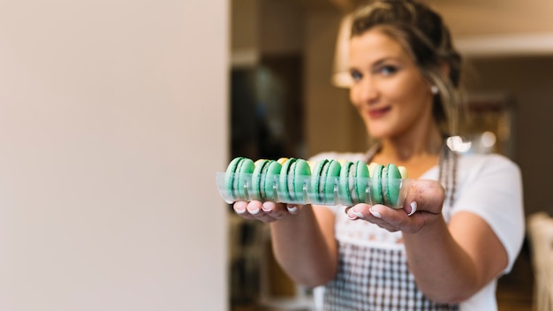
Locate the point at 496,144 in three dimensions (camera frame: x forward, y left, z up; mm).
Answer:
(6762, -2564, 129)

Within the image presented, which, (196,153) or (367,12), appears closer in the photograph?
(196,153)

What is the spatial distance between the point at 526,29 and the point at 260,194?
4.85 meters

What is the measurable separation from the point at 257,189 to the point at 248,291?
338cm

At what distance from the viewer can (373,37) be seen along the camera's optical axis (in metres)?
1.17

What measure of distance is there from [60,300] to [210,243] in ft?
1.30

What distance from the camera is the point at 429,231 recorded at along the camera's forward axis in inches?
31.9

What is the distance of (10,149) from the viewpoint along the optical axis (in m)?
0.67

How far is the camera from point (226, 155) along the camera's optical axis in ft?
3.87

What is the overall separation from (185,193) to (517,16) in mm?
4434

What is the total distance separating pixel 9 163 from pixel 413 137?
814 millimetres

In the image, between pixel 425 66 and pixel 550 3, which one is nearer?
pixel 425 66

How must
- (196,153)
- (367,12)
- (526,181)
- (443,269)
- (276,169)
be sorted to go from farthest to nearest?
(526,181) → (367,12) → (196,153) → (443,269) → (276,169)

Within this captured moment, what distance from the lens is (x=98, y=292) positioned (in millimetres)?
807

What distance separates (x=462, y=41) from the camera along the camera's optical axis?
16.9 ft

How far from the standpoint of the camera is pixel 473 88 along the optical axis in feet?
21.3

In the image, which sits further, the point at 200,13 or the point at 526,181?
the point at 526,181

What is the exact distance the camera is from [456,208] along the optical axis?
1.05m

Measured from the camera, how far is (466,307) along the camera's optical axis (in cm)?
106

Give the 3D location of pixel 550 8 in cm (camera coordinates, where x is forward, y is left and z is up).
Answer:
(449, -213, 114)

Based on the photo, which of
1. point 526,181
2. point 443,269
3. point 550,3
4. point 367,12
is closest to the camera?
point 443,269

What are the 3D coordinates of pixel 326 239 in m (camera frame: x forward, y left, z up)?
(1.11, -0.10, -0.16)

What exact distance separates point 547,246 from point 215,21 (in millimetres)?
2785
